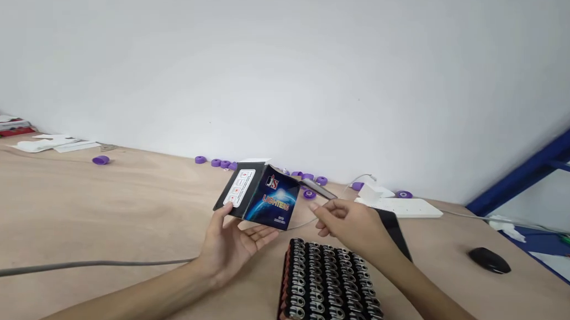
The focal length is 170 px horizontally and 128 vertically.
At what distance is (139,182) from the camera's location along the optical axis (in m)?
0.489

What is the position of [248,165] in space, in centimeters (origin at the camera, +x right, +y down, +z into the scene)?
(-6.8, 1.3, 31.1)

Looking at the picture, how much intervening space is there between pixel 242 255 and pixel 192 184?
14.06 inches

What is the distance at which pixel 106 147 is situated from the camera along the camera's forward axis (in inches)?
25.48

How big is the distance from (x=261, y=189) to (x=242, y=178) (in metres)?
0.049

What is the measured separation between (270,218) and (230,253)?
8.6 centimetres

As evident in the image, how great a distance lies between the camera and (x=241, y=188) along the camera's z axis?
0.944 feet

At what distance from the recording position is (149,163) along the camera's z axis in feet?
1.916

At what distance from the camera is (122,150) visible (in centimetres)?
65.2

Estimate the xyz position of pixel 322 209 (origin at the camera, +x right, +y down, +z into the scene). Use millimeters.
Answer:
(54, 98, 271)

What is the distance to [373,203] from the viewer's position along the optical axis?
1.751ft

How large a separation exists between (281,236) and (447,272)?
0.329m

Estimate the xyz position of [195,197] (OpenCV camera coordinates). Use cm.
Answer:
(-25.9, 14.3, 47.0)

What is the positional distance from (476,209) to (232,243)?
819 mm

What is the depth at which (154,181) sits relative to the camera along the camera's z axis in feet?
1.659

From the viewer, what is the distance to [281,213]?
12.42 inches

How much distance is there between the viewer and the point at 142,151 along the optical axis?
0.666m
